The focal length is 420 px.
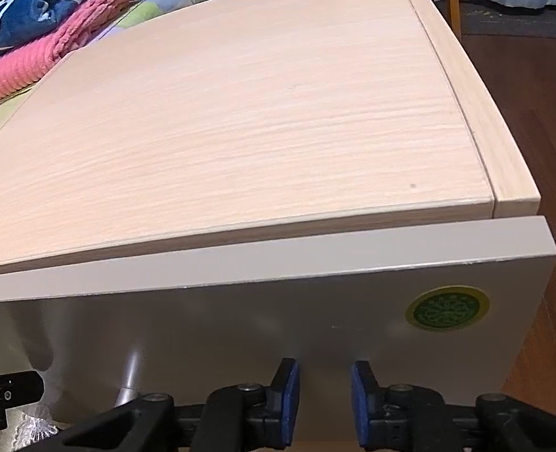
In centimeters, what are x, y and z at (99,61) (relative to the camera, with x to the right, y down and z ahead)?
(-17.3, -15.9, 37.2)

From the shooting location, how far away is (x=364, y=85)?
19.0 cm

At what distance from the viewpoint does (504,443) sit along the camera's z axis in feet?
0.21

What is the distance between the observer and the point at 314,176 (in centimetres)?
15.1

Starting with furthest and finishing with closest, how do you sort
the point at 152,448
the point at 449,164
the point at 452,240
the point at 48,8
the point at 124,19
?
the point at 124,19
the point at 48,8
the point at 449,164
the point at 452,240
the point at 152,448

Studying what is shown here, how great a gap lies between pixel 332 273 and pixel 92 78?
12.75 inches

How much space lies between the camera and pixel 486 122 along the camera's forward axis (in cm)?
14.7

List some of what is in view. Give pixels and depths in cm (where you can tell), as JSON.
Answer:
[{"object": "silver handle", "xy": [125, 395]}, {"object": "round green sticker", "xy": [445, 310], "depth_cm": 10.9}]

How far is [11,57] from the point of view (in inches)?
26.89

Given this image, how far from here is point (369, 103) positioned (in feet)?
0.58

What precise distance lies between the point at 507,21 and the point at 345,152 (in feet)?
5.12

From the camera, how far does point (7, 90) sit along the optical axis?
715 millimetres

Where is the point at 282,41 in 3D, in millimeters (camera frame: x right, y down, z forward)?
(0, -118, 261)

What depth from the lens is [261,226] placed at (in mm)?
140

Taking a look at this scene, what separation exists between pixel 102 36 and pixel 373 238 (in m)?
0.89

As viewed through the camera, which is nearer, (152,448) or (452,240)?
(152,448)

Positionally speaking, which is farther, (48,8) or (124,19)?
(124,19)
